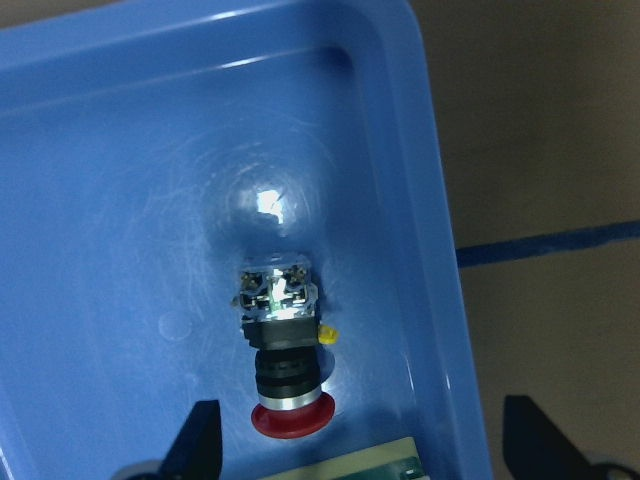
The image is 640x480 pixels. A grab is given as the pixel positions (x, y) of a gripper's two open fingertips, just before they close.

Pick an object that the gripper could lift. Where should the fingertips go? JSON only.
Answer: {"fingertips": [[227, 338], [357, 330]]}

